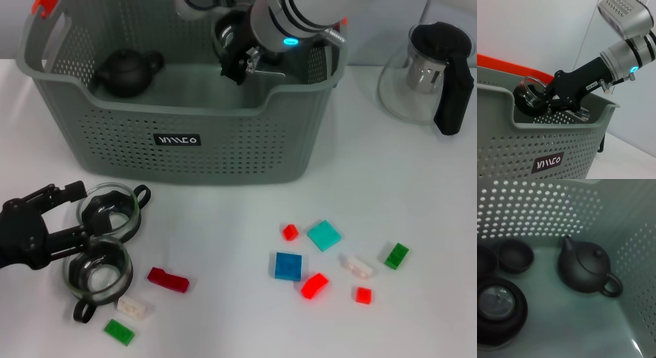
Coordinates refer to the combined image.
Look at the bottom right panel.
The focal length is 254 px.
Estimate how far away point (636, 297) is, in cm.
36.6
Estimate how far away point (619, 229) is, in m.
0.36
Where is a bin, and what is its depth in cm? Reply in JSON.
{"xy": [544, 209], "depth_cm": 32.0}
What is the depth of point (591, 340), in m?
0.34
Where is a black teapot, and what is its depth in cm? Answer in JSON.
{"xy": [586, 266], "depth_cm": 34.6}
